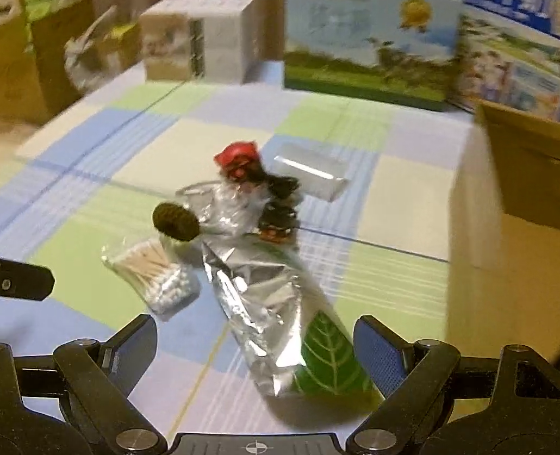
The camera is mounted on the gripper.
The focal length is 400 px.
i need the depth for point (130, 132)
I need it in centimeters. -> It's 54.1 centimeters away.
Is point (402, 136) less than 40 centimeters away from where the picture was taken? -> no
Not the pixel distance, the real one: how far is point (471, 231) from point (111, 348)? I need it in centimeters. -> approx 28.6 centimeters
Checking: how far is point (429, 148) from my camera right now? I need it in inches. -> It's 21.1 inches away.
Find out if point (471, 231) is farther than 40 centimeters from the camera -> no
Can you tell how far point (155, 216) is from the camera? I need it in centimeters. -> Point (155, 216) sits about 34.1 centimeters away.
